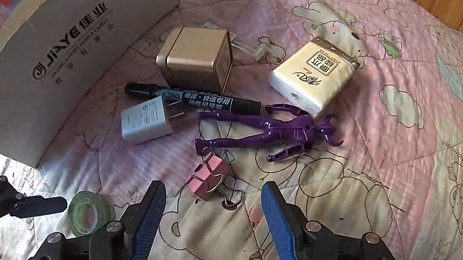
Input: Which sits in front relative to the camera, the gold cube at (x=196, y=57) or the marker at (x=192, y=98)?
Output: gold cube
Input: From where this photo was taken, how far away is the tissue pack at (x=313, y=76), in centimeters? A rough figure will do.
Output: 16
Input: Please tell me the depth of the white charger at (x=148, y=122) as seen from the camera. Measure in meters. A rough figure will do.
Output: 0.17
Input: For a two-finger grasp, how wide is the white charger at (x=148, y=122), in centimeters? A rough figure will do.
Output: 3
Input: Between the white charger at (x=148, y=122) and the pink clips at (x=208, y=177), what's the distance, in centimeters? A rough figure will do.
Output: 7
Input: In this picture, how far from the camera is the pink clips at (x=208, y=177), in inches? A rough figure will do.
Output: 6
